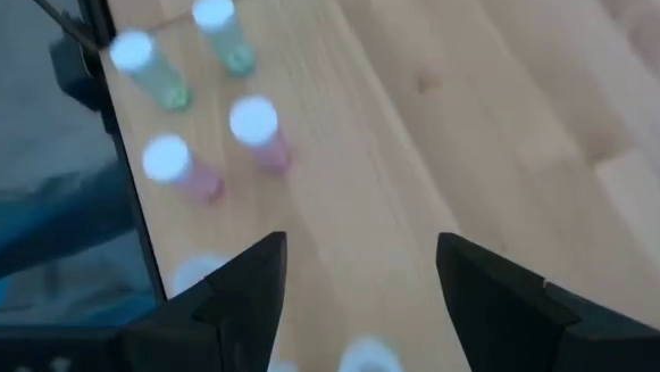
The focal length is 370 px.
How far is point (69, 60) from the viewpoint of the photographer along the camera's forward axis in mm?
284

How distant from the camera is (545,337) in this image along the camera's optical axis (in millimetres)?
62

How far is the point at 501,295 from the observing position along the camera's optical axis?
74 mm

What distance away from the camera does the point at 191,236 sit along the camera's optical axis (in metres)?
0.257

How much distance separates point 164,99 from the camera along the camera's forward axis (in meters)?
0.262

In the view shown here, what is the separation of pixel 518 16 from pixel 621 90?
10.7 cm

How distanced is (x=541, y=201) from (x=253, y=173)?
0.224 meters

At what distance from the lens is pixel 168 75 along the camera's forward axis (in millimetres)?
250

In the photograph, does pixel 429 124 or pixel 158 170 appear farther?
pixel 429 124

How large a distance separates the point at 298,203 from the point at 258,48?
0.424ft

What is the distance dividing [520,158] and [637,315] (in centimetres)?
13.9

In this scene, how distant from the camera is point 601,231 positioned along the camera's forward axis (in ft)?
0.913

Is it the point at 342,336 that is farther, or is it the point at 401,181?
the point at 401,181

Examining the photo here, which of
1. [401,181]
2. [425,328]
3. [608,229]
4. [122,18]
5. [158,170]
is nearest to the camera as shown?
[158,170]

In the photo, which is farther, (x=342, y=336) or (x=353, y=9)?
(x=353, y=9)

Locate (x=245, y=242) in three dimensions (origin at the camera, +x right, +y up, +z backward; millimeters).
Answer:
(-58, -39, -253)

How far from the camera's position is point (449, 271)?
0.099 m

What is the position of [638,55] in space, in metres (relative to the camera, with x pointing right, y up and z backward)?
(0.265, 0.112, -0.308)

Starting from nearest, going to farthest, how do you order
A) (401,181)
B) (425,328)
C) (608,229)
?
(425,328) < (401,181) < (608,229)

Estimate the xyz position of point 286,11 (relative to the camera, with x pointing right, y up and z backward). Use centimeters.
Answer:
(-3.5, 14.1, -29.5)

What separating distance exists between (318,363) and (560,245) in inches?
7.91

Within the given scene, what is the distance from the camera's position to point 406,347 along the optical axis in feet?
0.753

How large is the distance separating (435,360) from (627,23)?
33.0 centimetres
